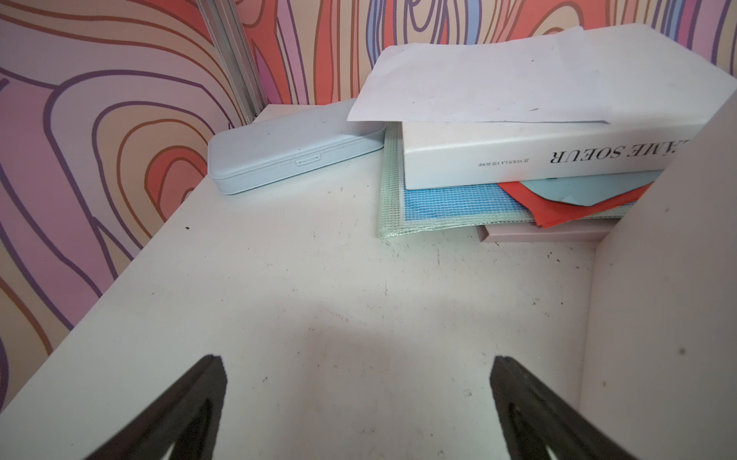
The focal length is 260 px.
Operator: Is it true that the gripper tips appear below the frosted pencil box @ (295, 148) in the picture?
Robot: Yes
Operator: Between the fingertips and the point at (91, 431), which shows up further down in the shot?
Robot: The point at (91, 431)
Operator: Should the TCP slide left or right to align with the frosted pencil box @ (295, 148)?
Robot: Left
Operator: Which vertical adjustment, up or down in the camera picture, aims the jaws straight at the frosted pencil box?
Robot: Up
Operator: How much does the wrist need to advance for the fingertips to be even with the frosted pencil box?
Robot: 8.6 inches
